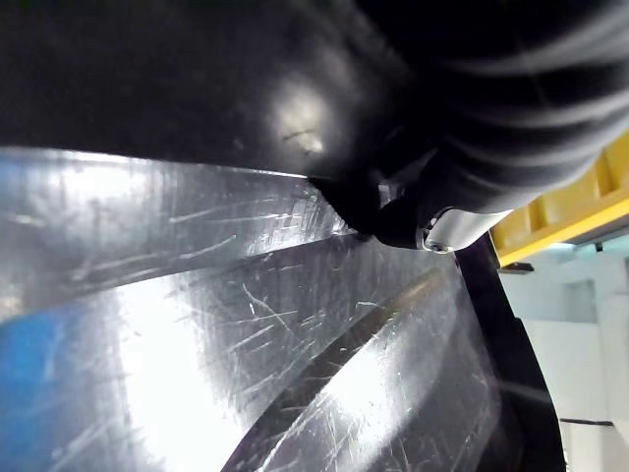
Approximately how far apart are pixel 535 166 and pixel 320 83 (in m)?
0.051

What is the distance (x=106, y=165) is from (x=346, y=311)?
0.083 m

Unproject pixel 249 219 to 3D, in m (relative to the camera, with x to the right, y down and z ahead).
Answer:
(-0.021, -0.008, 0.087)

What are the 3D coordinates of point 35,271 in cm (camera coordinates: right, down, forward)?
(-5.1, 0.4, 5.3)

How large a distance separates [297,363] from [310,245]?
39mm

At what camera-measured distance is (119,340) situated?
0.195 ft

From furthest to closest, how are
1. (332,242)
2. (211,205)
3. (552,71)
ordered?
(332,242) > (211,205) > (552,71)

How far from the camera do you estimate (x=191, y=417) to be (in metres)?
0.065

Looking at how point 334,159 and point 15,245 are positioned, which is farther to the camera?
point 334,159

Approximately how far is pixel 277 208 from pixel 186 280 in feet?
0.116

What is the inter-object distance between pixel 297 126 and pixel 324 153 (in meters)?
0.016

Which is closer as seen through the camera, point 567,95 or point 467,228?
point 567,95

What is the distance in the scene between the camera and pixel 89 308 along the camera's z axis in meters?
0.058

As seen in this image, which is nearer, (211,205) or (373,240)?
(211,205)

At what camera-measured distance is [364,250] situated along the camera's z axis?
12.2 centimetres

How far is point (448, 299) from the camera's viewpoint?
0.555 feet

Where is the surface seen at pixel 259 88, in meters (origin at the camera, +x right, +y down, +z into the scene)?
(-0.014, -0.036, 0.068)

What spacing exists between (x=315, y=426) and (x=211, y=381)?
0.130ft

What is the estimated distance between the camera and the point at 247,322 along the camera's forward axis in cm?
8.3

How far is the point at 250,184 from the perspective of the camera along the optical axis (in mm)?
87

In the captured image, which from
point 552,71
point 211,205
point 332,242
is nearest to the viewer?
point 552,71

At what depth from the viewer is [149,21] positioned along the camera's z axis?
5.2 centimetres

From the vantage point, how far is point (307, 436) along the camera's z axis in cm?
9.0
